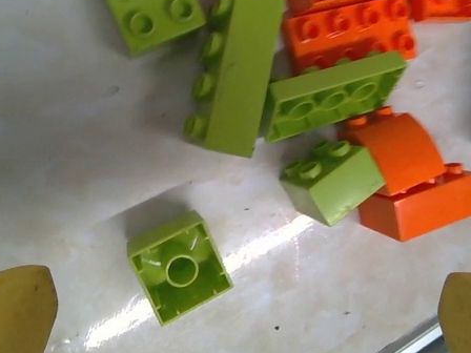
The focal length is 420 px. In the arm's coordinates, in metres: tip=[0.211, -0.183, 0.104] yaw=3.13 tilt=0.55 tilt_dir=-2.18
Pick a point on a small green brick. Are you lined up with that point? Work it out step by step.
Small green brick: pixel (179, 267)
Spot straight below the gripper: (187, 223)
Gap right in the picture ≈ -0.003 m
Gap up in the picture ≈ -0.018 m
Picture right, in the arm's axes = (cos(yaw), sin(yaw)) = (cos(3.13), sin(3.13)) = (-1.000, 0.012)
Picture up, in the arm's axes = (-sin(yaw), cos(yaw)) = (-0.012, -1.000)
Move = gap right * picture right + gap up * picture up = -0.003 * (-1.000, 0.012) + (-0.018) * (-0.012, -1.000) = (0.003, 0.018) m
Target = tip + move = (0.211, -0.183) + (0.003, 0.018) = (0.214, -0.165) m
Length of the move = sqrt(0.003^2 + 0.018^2) = 0.018 m
Lined up (within 0.02 m)? 0.018 < 0.02, so yes
